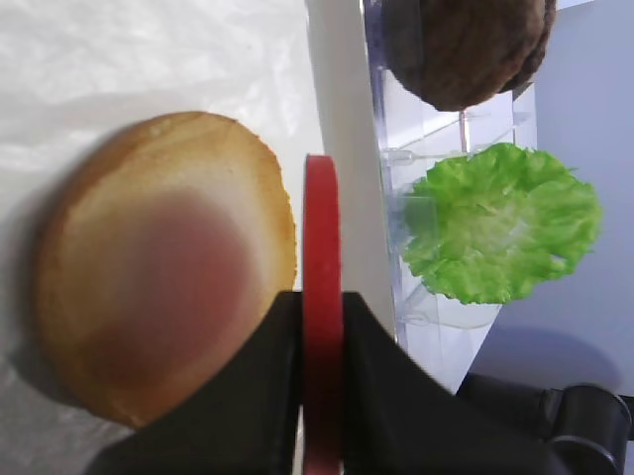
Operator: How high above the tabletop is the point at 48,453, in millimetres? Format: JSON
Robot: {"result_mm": 0}
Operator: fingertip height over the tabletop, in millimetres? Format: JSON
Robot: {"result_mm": 62}
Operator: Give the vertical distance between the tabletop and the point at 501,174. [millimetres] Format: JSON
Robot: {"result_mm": 51}
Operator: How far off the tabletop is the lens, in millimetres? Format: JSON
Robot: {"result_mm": 129}
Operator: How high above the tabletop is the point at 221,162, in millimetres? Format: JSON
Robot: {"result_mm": 16}
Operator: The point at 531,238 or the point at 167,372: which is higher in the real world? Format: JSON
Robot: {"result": "point at 531,238"}
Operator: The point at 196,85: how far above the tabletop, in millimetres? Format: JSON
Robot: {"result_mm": 0}
